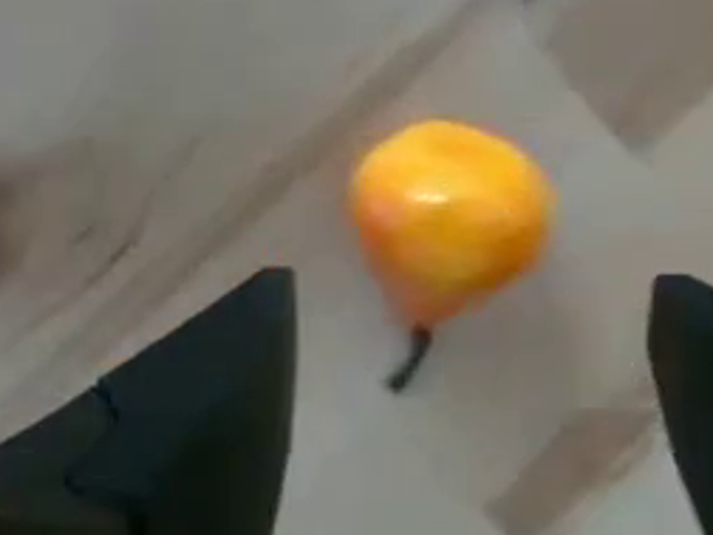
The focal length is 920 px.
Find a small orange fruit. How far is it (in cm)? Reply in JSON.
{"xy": [448, 188], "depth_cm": 13.7}
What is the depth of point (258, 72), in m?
0.155
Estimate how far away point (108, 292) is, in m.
0.154
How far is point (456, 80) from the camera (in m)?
0.163
